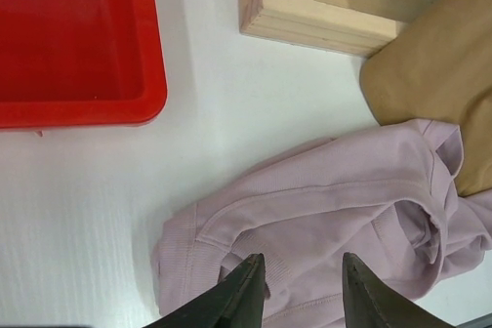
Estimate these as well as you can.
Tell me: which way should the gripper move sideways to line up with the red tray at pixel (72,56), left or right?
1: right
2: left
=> 2
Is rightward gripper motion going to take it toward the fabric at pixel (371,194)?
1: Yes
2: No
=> 1
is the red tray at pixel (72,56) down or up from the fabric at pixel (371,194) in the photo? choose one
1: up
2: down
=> 1
